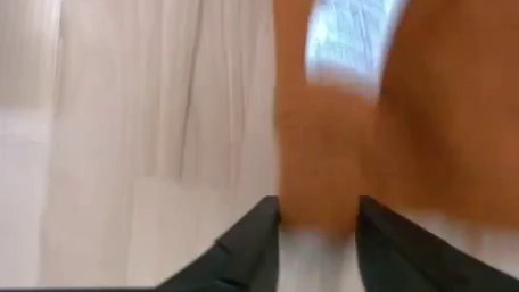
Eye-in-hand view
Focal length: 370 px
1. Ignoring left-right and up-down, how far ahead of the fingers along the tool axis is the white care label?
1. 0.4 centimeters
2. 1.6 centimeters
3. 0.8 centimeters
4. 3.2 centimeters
4
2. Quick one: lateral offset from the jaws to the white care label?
Right: 1.5 centimeters
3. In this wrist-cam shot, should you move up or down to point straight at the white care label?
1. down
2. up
2
